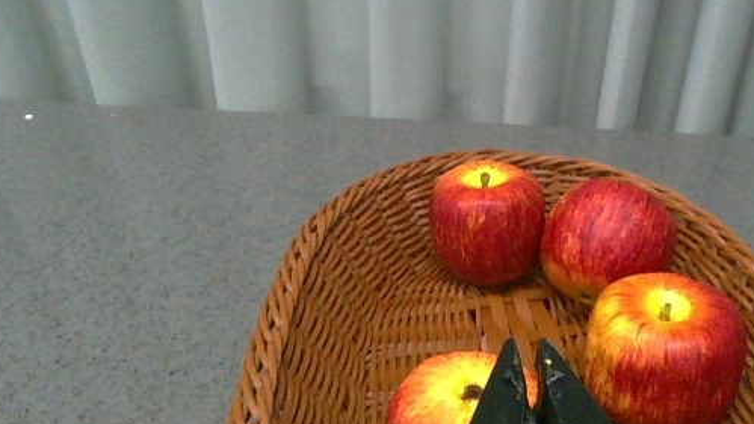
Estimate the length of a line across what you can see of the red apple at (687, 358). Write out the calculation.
Physical size ~ 6.4 cm
Endpoints: (587, 341), (743, 368)
Size in pixels = sqrt((743 - 587)**2 + (368 - 341)**2) = 158 px
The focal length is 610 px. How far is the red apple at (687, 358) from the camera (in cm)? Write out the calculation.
Distance = focal length * physical size / size in pixels = 610 * 6.4 / 158 = 24.7 cm
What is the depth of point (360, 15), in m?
0.616
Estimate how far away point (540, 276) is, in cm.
37.5
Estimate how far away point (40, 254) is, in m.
0.412
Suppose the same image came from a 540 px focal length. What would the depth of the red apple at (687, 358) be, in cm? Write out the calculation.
Distance = focal length * physical size / size in pixels = 540 * 6.4 / 158 = 21.9 cm
